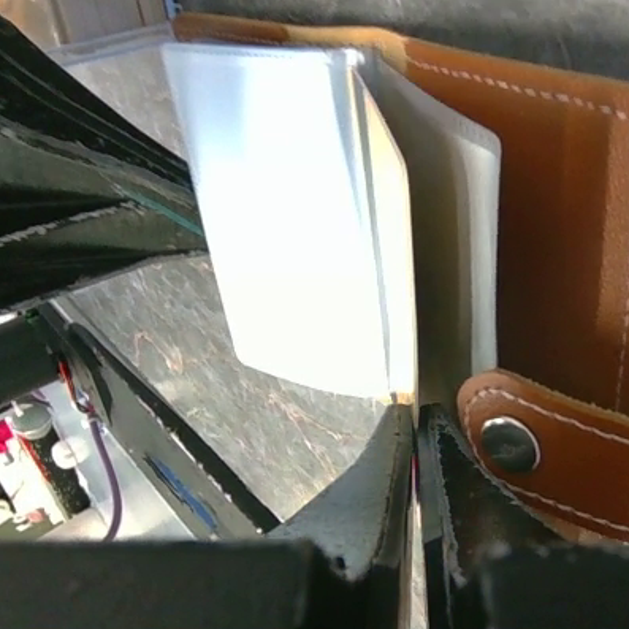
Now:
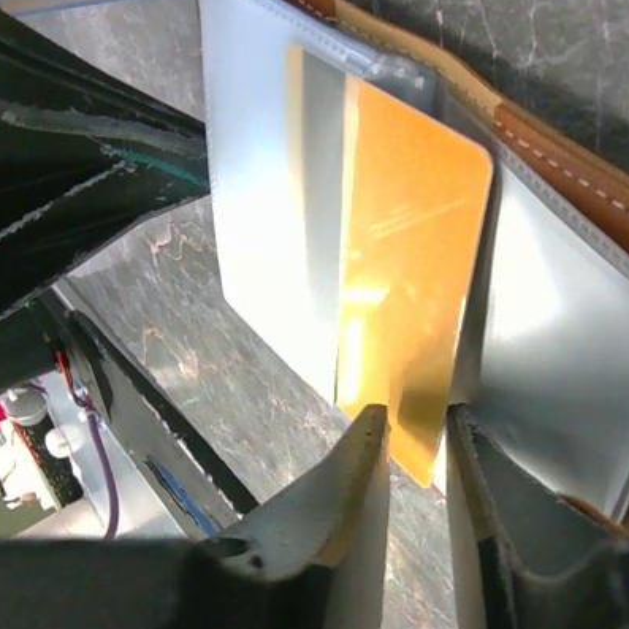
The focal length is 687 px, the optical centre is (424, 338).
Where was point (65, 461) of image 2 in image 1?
[72, 472]
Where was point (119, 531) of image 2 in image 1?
[122, 534]
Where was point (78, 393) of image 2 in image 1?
[80, 401]
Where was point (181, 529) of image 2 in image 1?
[186, 527]
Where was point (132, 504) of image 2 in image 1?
[140, 510]
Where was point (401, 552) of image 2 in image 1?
hidden
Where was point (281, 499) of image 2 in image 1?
on the gripper
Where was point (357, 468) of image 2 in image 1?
on the gripper
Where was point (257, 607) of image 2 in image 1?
on the gripper
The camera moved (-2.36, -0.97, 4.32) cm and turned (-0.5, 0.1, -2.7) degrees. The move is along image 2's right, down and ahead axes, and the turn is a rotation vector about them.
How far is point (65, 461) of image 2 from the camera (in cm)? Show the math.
Match in image 1: (72, 472)
Lens distortion: small
Without the rotation = (72, 472) rotated by (0.5, -0.1, 2.7) degrees = (65, 449)
Shift in y = 449 - 461 = -12 px
Pixels from centre = 449 - 338 = 111 px
Depth = (focal length × move down - pixels from centre × move ahead) / shift = (687 × (-0.97) - 111 × 4.32) / (-12) = (-666.39 - 479.52) / (-12) = -1145.91 / (-12) = 95.5 cm
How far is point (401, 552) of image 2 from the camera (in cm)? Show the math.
Match in image 1: hidden, so can't triangulate
Depth ≈ 21.6 cm
